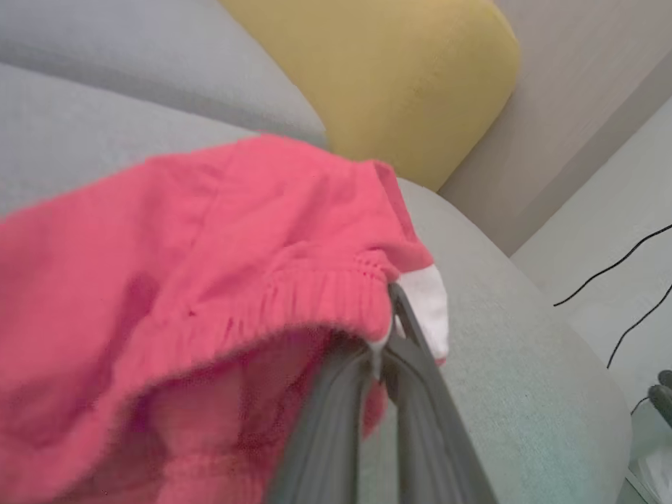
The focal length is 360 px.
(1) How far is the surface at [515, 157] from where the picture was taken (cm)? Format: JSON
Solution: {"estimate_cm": 76.1}
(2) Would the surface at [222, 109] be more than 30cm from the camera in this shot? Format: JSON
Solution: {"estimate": true}
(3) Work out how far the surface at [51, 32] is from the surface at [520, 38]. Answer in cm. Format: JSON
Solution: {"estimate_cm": 82.9}
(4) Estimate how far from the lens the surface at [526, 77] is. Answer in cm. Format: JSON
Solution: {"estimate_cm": 74.6}
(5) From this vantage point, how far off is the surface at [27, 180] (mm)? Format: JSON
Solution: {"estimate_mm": 181}
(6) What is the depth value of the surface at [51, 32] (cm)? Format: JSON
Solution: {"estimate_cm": 39.8}
